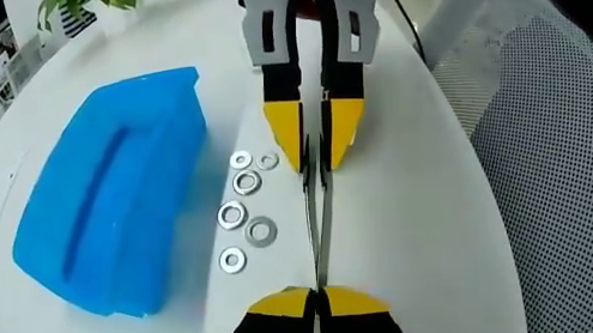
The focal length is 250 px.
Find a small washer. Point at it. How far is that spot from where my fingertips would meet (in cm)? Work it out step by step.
Where the fingertips would meet: at (322, 291), depth ≈ 11.6 cm
Small washer: at (260, 221), depth ≈ 14.6 cm
Forward = object depth - fingertip depth = 14.6 - 11.6 = 3.0 cm
Right of the fingertips ≈ -3.6 cm
Down from the fingertips ≈ -3.0 cm
Distance = √(forward² + right² + down²) = √(3.0² + (-3.6)² + (-3.0)²) = 5.6 cm
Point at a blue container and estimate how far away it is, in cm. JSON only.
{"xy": [127, 217], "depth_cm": 9.2}
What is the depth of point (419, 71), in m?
0.253
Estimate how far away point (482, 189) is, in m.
0.161
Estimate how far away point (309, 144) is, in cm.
18.4
